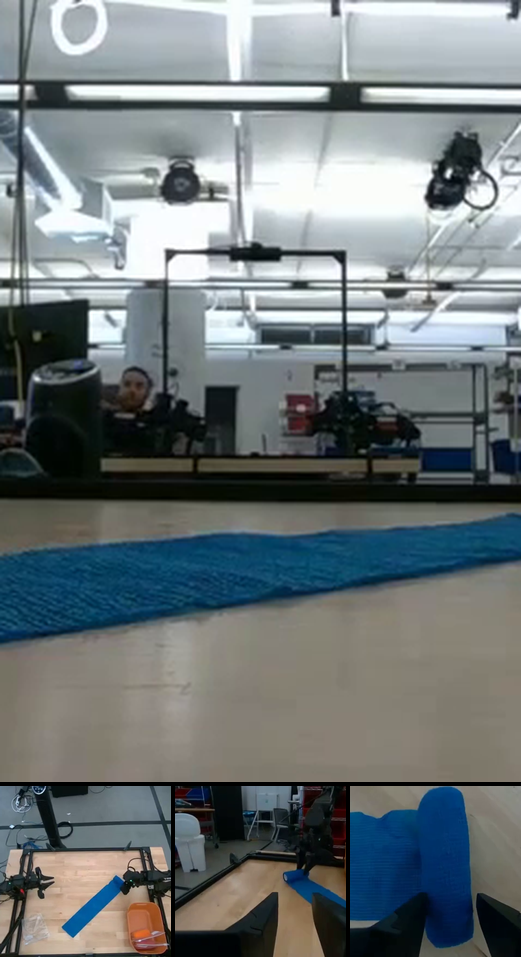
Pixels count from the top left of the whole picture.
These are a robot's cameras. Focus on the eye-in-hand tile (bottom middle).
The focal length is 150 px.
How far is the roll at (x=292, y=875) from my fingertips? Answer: 44.5 centimeters
